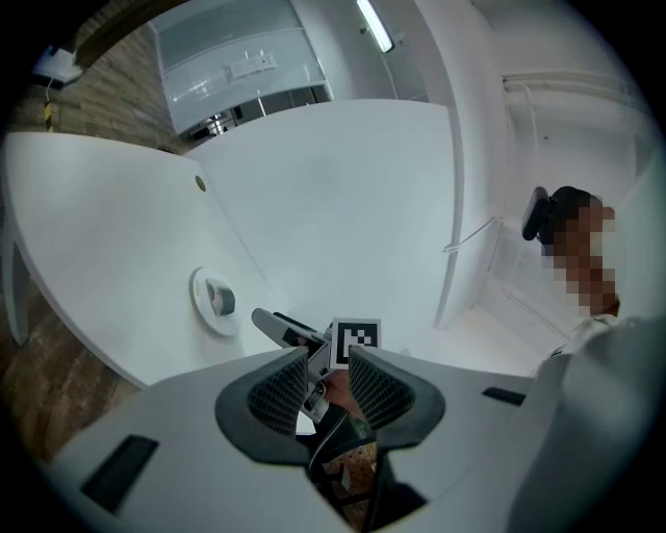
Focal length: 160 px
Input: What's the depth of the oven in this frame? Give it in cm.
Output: Not in the image.
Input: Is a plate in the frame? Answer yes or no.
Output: Yes.
